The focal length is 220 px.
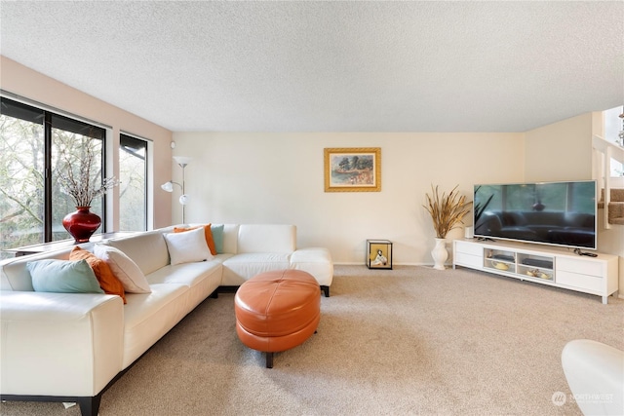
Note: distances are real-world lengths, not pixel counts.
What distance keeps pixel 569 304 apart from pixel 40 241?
5.61 meters

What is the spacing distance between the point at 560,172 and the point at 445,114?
201cm

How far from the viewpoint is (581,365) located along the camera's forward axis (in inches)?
34.9

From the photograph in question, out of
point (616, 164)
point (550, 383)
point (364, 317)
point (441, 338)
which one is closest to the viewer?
point (550, 383)

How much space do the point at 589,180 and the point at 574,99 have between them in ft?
3.20

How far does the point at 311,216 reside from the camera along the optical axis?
157 inches

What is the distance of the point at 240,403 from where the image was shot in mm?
1266

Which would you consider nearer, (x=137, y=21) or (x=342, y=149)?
(x=137, y=21)

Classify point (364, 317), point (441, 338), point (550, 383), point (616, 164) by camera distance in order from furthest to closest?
point (616, 164)
point (364, 317)
point (441, 338)
point (550, 383)

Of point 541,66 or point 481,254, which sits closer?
point 541,66

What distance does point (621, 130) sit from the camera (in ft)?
10.5

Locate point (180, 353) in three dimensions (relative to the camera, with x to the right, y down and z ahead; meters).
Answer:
(-0.98, 1.09, 1.68)

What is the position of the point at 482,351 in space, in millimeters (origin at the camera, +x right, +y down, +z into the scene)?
(1291, 1088, 1697)

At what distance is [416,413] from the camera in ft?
3.96

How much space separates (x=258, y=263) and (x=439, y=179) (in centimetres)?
333

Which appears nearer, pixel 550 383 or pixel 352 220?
pixel 550 383

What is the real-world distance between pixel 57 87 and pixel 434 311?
4453mm

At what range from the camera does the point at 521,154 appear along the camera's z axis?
385 centimetres

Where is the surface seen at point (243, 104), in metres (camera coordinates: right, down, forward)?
(-0.85, -1.28, 2.77)

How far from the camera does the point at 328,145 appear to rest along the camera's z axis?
392cm

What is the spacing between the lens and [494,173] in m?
3.88

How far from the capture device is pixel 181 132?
13.0 feet

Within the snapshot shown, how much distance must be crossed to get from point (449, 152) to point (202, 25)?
13.0ft
